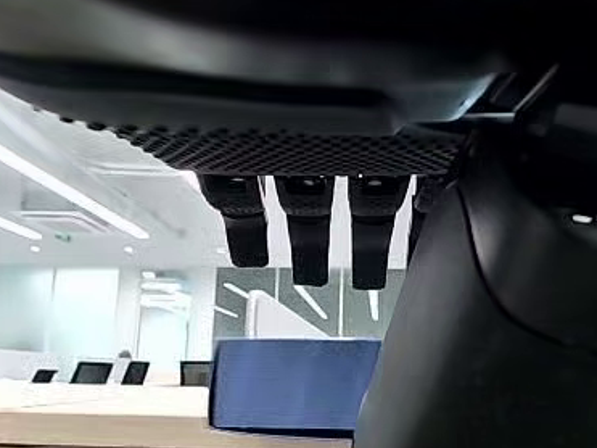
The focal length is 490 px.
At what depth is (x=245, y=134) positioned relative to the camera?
0.252 feet

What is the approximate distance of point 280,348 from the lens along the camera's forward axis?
165 mm

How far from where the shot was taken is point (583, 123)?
0.181 feet

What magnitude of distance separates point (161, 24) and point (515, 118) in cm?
4.3

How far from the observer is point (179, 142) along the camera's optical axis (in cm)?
8.4

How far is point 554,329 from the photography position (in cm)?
5.6

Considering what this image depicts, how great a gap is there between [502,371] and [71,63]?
65 mm

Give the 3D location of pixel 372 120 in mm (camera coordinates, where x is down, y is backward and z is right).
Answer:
(-13, -63, 10)

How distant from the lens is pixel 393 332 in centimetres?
7.8

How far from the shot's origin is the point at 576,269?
0.054m

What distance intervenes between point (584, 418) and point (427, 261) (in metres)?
0.030

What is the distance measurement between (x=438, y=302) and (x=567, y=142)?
0.086 ft

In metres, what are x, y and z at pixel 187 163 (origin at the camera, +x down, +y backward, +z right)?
(-0.011, -0.095, -0.020)

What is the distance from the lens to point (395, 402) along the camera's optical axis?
0.241 feet

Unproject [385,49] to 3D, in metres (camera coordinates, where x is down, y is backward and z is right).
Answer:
(-0.020, -0.056, 0.010)

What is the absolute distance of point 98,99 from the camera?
6.7 cm

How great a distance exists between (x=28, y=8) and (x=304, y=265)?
0.117 m
